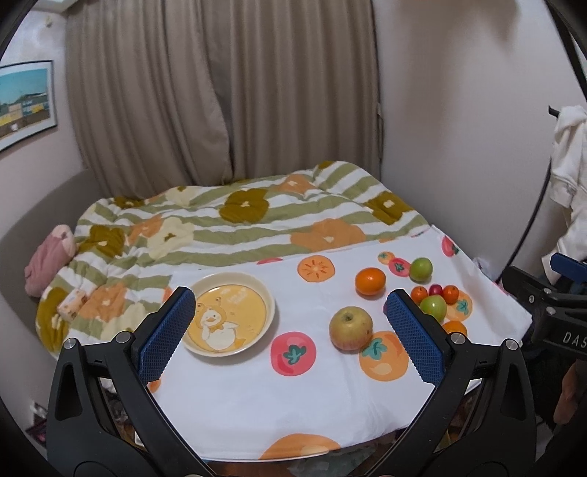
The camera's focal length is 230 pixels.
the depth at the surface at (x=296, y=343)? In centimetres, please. ~34.0 cm
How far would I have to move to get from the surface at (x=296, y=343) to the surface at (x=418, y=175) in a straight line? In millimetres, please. ~1159 mm
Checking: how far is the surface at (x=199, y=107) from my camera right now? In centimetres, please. ~105.0 cm
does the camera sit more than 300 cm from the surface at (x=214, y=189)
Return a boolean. False
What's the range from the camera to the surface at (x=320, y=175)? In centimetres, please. ~130.1 cm
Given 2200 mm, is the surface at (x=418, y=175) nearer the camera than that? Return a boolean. True
